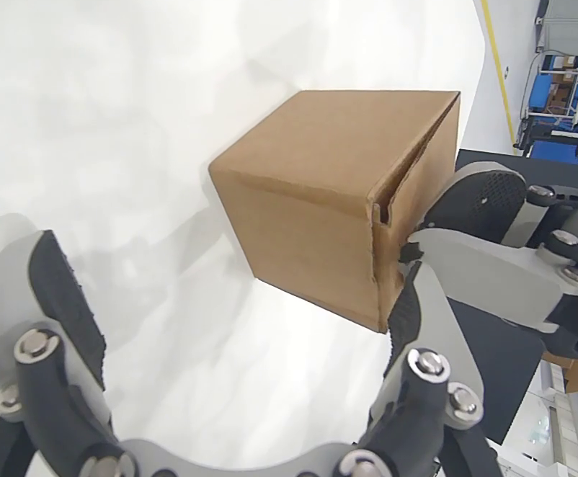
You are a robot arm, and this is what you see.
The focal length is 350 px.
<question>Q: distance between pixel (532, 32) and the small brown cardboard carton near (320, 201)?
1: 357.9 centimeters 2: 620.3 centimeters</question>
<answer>2</answer>
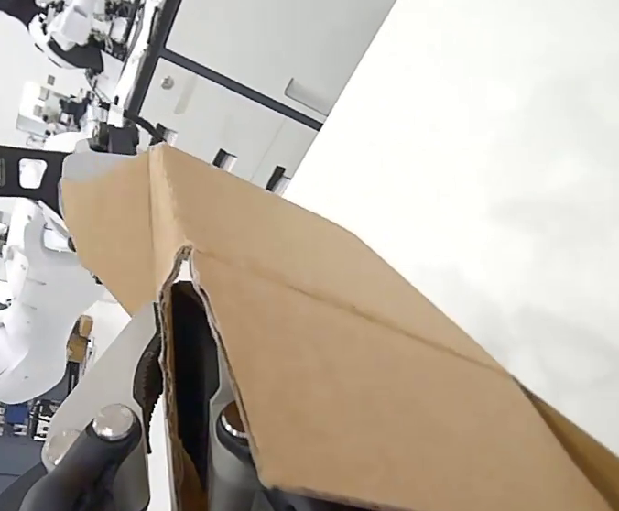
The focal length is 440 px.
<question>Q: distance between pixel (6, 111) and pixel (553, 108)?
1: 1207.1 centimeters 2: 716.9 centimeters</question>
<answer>2</answer>
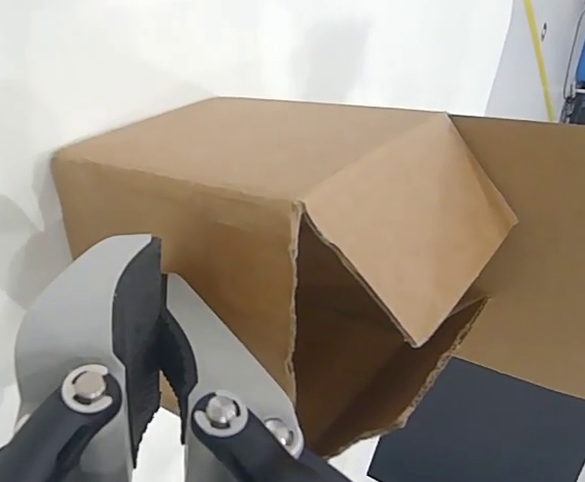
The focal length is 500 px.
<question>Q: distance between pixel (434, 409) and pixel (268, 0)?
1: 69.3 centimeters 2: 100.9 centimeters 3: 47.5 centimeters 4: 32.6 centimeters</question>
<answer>2</answer>
